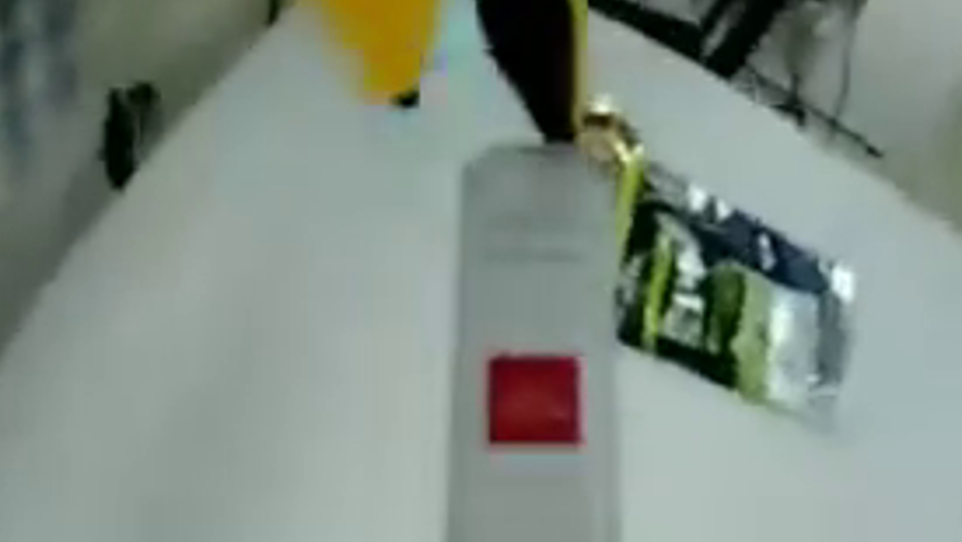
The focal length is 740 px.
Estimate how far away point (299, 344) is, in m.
0.269
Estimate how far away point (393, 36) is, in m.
0.104
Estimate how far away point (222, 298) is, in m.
0.265
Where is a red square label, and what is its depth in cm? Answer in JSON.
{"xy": [526, 389], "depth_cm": 11.6}
